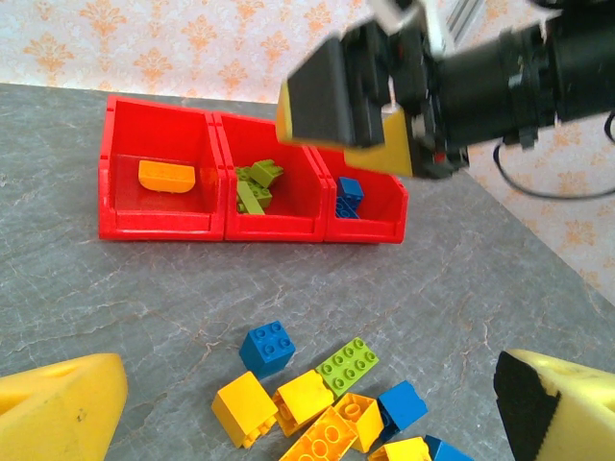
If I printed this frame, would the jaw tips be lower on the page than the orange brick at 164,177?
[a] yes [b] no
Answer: a
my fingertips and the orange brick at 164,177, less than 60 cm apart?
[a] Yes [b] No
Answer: a
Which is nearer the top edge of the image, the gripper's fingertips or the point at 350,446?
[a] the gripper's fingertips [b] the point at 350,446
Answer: a
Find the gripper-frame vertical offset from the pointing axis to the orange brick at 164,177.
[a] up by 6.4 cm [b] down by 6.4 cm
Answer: b
